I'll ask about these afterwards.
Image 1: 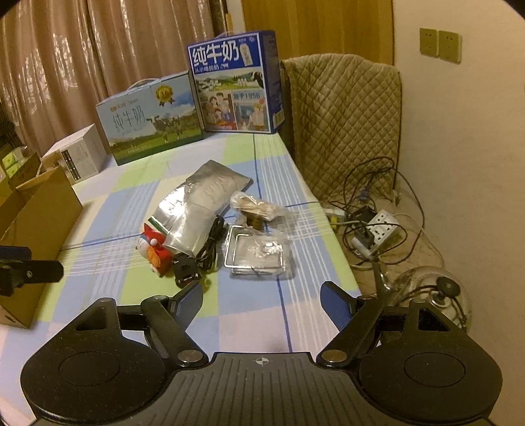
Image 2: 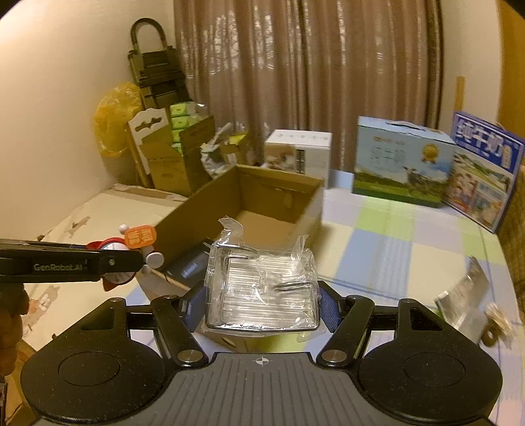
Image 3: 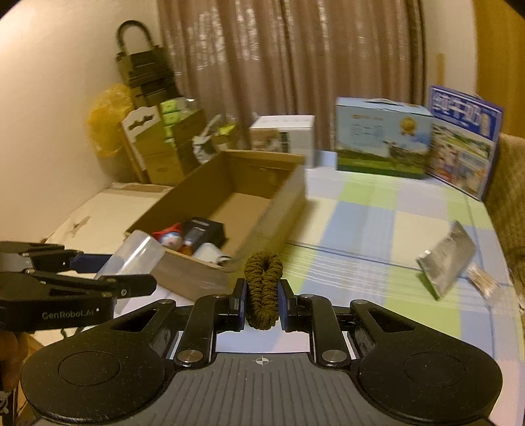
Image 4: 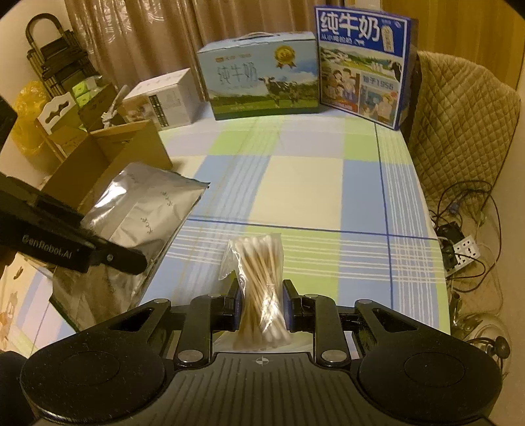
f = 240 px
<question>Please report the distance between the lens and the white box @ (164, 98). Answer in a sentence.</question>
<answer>The distance from the camera to the white box @ (164, 98) is 541 mm.</answer>
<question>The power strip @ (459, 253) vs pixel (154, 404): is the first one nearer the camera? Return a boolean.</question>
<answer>False</answer>
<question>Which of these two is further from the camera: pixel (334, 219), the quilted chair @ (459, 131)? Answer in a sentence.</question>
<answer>Depth comparison of pixel (334, 219) and the quilted chair @ (459, 131): the farther is the quilted chair @ (459, 131).</answer>
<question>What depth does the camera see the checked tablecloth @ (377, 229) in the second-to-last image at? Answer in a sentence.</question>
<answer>In camera coordinates, the checked tablecloth @ (377, 229) in the second-to-last image has a depth of 484 mm.</answer>
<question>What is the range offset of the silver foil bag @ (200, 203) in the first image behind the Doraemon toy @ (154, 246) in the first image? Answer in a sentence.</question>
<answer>Behind the Doraemon toy @ (154, 246) in the first image, at a greater camera distance, sits the silver foil bag @ (200, 203) in the first image, by 63 mm.</answer>
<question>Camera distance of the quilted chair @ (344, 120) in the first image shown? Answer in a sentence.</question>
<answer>Along the camera's viewing axis, the quilted chair @ (344, 120) in the first image shown is 696 mm out.</answer>
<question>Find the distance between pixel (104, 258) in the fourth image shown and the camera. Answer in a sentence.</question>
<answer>From where the picture was taken, pixel (104, 258) in the fourth image shown is about 141 mm away.</answer>
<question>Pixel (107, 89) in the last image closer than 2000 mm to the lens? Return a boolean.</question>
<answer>True</answer>
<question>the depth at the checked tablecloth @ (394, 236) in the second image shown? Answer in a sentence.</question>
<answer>The scene depth at the checked tablecloth @ (394, 236) in the second image shown is 504 mm.</answer>
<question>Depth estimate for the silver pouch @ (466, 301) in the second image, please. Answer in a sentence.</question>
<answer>The z-distance from the camera to the silver pouch @ (466, 301) in the second image is 295 mm.</answer>
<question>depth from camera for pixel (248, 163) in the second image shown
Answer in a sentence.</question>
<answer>The depth of pixel (248, 163) in the second image shown is 1265 mm.</answer>
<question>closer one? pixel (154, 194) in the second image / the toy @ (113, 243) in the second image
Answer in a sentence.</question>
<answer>Checking pixel (154, 194) in the second image against the toy @ (113, 243) in the second image, the one with less depth is the toy @ (113, 243) in the second image.</answer>
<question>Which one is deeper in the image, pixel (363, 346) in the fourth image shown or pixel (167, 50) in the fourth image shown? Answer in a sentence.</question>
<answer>Given pixel (167, 50) in the fourth image shown and pixel (363, 346) in the fourth image shown, the farther one from the lens is pixel (167, 50) in the fourth image shown.</answer>
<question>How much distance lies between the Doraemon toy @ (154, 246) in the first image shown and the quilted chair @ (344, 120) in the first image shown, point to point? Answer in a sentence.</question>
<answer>The segment joining the Doraemon toy @ (154, 246) in the first image shown and the quilted chair @ (344, 120) in the first image shown has a length of 669 mm.</answer>
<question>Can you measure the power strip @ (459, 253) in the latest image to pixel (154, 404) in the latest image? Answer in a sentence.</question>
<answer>The estimated distance from pixel (154, 404) in the latest image to the power strip @ (459, 253) in the latest image is 771 mm.</answer>
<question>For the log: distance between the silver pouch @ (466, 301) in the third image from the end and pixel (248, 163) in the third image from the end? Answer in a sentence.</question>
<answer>A string stretched from the silver pouch @ (466, 301) in the third image from the end to pixel (248, 163) in the third image from the end would measure 1155 mm.</answer>
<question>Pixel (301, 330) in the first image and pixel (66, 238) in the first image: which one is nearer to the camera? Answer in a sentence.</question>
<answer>Weighing pixel (301, 330) in the first image against pixel (66, 238) in the first image for camera distance, the nearer is pixel (301, 330) in the first image.</answer>
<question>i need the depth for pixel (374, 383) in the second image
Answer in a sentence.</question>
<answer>From where the picture was taken, pixel (374, 383) in the second image is about 44 mm away.</answer>
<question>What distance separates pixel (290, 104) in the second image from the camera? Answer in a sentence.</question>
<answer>The estimated depth of pixel (290, 104) in the second image from the camera is 1488 mm.</answer>
